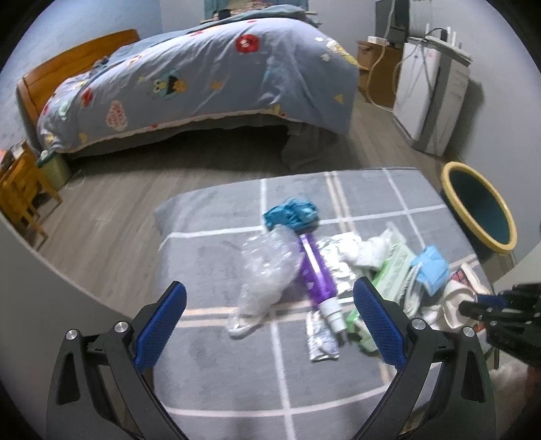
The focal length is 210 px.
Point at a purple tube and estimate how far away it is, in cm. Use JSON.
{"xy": [316, 275], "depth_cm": 22.6}
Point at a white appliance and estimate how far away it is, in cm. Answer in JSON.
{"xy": [423, 83], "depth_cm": 61.7}
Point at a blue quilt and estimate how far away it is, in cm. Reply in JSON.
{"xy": [263, 61], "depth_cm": 49.2}
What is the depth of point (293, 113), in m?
0.564
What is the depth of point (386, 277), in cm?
21.2
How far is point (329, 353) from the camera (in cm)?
18.6
